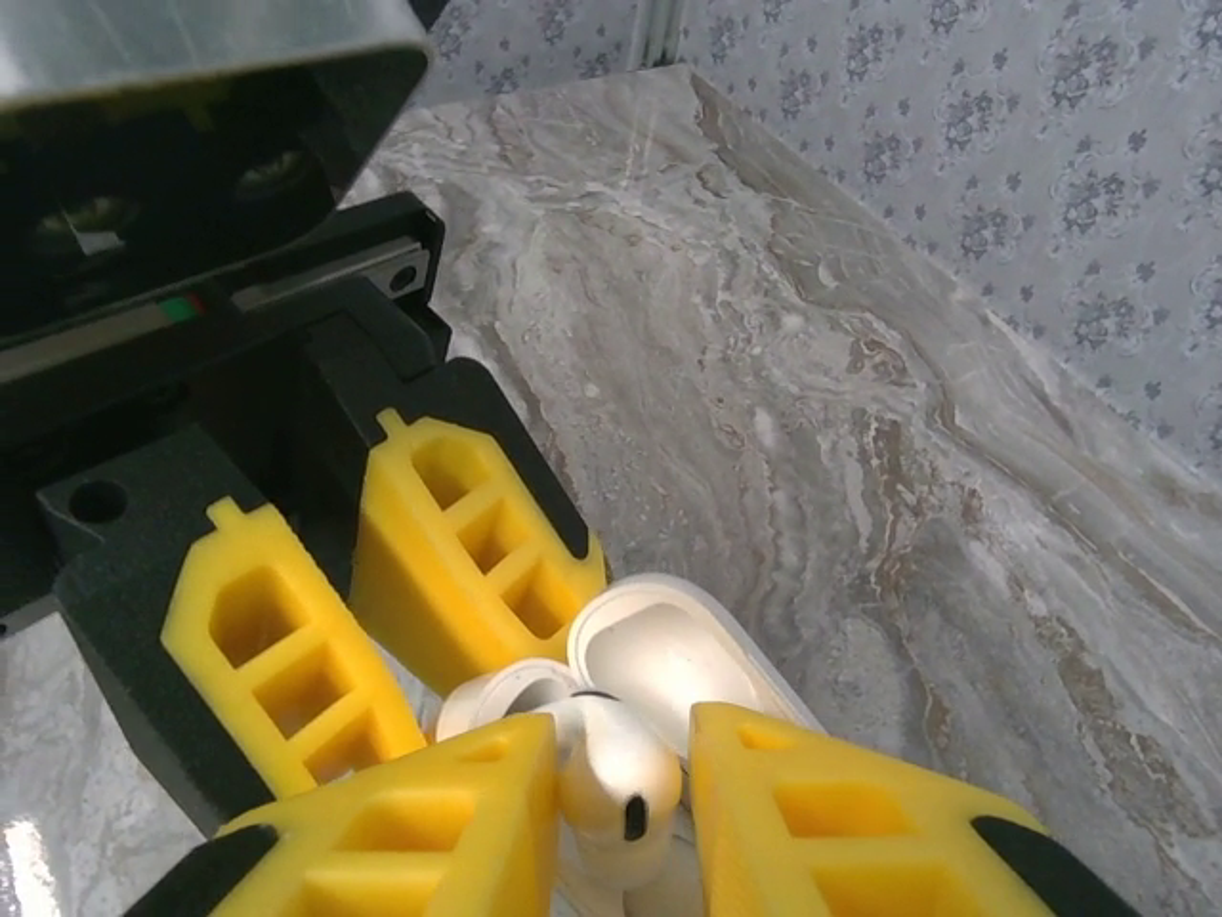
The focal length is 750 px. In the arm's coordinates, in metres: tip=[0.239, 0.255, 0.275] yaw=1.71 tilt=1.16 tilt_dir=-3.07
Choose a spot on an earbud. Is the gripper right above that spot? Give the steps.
Earbud: pixel (621, 774)
Going straight down, the gripper lands at: (622, 741)
Gap right in the image ≈ -0.002 m
Gap up in the image ≈ -0.006 m
Image right, in the arm's axes = (cos(yaw), sin(yaw)) = (cos(1.71), sin(1.71)) = (-0.139, 0.990)
Image up, in the arm's axes = (-sin(yaw), cos(yaw)) = (-0.990, -0.139)
Move = gap right * image right + gap up * image up = -0.002 * (-0.139, 0.990) + (-0.006) * (-0.990, -0.139) = (0.006, -0.001) m
New position = tip + move = (0.239, 0.255) + (0.006, -0.001) = (0.245, 0.254) m
Length of the move = sqrt(0.006^2 + (-0.001)^2) = 0.006 m
Lined up (within 0.02 m)? 0.006 < 0.02, so yes
